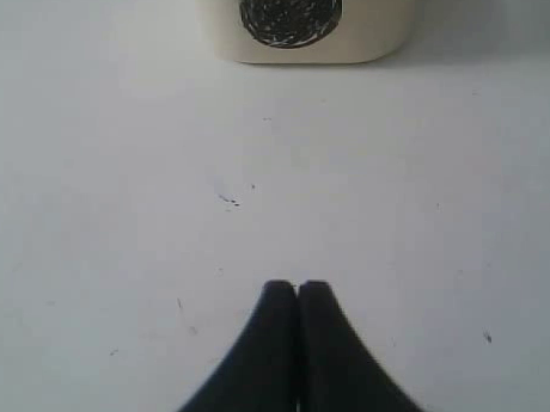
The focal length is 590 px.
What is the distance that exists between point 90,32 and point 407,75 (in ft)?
0.844

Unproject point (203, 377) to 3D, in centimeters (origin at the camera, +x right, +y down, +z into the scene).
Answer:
(-3.0, 7.3, 25.9)

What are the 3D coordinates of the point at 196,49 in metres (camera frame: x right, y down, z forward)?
(-0.060, -0.121, 0.448)

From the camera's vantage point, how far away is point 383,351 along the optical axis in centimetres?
26.1

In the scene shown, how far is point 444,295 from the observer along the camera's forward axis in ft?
0.916

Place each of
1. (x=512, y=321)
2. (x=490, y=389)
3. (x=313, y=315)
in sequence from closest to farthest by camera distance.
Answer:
(x=313, y=315) → (x=490, y=389) → (x=512, y=321)

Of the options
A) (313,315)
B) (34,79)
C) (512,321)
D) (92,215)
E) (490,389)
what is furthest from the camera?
(34,79)

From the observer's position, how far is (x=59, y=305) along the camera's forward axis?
29.1 cm

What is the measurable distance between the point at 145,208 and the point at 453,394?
18.6 cm

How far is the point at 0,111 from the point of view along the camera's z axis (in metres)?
0.409

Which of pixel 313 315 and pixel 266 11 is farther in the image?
pixel 266 11

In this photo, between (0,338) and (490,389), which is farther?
(0,338)

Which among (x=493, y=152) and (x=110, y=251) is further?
(x=493, y=152)

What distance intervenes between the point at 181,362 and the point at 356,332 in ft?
0.258

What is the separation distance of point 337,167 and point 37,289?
17.3 cm

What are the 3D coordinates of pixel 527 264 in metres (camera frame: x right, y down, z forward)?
(0.123, 0.028, 0.289)

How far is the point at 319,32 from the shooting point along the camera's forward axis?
0.390 meters

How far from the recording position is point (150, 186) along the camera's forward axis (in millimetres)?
346

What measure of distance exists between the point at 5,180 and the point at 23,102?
0.271 feet

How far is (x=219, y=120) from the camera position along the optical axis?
38.6 centimetres

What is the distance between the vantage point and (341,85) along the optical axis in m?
0.403

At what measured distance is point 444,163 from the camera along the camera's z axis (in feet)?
1.127

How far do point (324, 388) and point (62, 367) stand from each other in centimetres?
21.7
